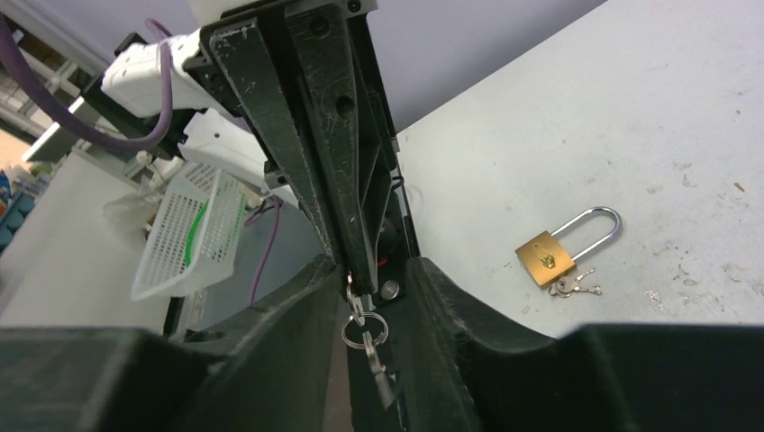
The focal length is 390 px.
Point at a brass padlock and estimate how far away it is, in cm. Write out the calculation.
Position in the image: (548, 261)
Opposite edges: (527, 270), (617, 212)
Size in pixels = sqrt((617 - 527)**2 + (270 - 212)**2) = 107 px
Physical size ~ 11.9 cm
Depth = focal length * physical size / size in pixels = 390 * 11.9 / 107 = 43.4 cm
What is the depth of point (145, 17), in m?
0.59
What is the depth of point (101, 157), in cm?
267.9
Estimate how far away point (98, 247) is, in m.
2.38
